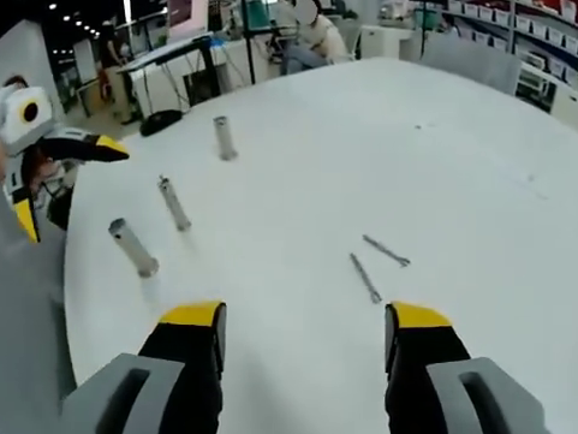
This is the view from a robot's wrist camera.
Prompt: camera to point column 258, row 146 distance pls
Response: Roughly 385 millimetres.

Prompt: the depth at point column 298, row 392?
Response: 145 millimetres from the camera.

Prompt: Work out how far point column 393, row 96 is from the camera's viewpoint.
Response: Around 504 millimetres.

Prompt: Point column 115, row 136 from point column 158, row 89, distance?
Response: I get 1567 millimetres.

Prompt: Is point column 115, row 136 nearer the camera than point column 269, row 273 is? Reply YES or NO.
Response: NO

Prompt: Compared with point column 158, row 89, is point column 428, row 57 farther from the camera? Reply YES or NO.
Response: NO

